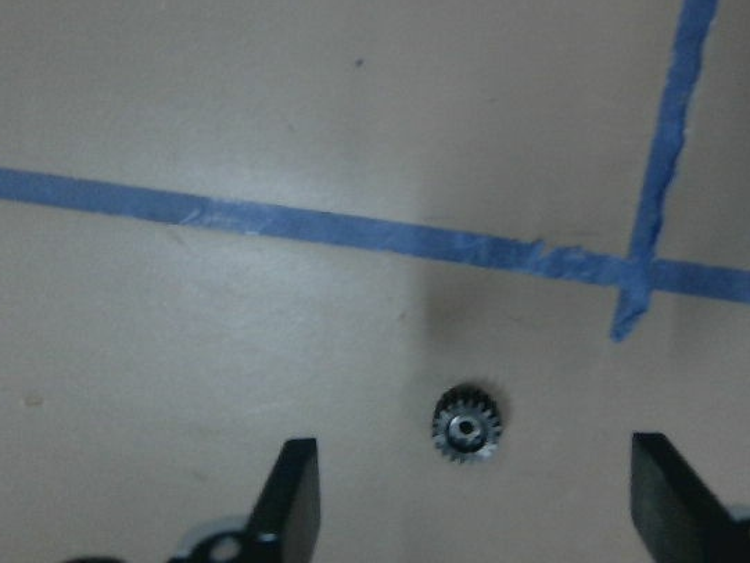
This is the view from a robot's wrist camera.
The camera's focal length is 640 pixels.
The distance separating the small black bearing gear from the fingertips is 4.0 centimeters.
